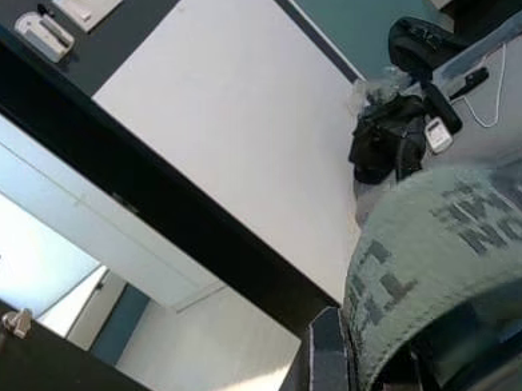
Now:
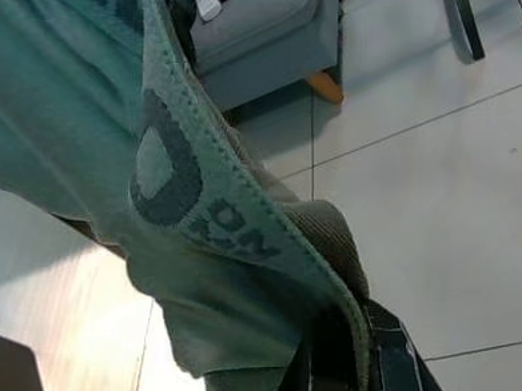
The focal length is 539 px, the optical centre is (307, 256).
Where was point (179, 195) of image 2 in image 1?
on the gripper
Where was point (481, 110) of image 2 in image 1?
out of view
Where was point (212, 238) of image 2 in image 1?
on the gripper
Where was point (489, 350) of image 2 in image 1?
out of view
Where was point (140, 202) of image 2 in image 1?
on the gripper
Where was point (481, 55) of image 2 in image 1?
out of view
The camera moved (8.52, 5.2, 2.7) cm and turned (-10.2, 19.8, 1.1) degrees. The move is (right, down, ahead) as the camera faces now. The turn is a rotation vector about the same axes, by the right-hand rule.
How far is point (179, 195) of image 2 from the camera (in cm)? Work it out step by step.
Same point in image 1: it moves with the camera, so can't triangulate
Estimated depth ≈ 8.3 cm
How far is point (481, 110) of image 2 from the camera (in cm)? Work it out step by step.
Same point in image 1: out of view, so can't triangulate
Estimated depth ≈ 109.3 cm
